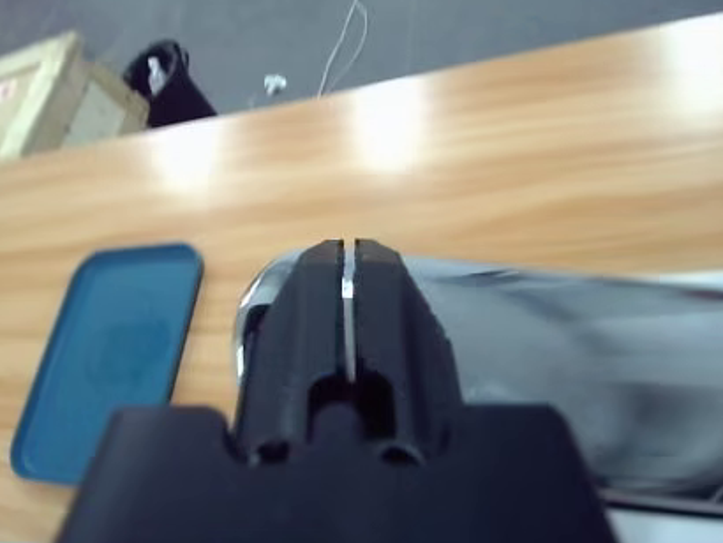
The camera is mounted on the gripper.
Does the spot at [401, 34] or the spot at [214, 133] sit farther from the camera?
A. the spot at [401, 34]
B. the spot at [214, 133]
A.

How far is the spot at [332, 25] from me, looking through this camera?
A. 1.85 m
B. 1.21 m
A.

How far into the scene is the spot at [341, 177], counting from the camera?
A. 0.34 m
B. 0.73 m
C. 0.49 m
C.

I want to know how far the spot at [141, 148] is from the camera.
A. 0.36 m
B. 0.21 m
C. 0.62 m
C.

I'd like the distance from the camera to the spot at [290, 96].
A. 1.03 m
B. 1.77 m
B.

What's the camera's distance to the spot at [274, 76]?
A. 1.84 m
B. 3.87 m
A.

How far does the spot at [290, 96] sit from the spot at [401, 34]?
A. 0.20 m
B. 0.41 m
B.

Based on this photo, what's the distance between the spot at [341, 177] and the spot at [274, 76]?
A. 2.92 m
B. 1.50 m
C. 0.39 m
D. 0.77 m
B.

